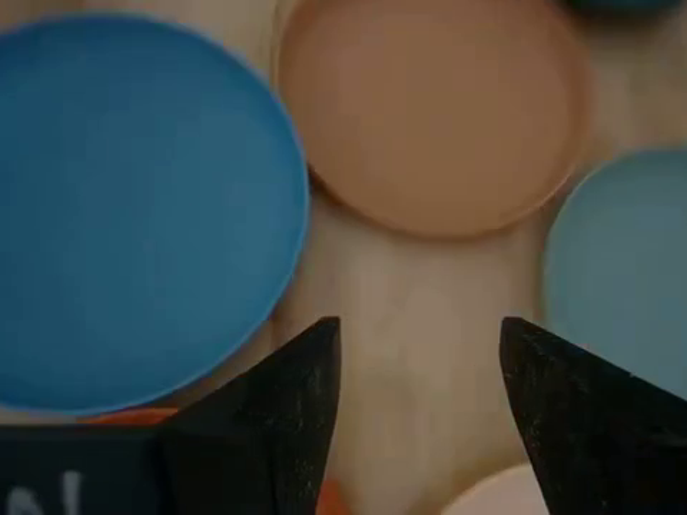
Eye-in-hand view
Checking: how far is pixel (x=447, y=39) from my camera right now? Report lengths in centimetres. approx. 28.7 cm
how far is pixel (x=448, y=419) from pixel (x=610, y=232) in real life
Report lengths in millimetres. approx. 151 mm
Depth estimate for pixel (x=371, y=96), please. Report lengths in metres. approx. 0.277 m
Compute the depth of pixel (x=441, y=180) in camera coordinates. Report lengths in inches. approx. 10.6 in
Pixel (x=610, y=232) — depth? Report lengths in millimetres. approx. 271 mm
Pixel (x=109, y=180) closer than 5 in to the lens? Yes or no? no
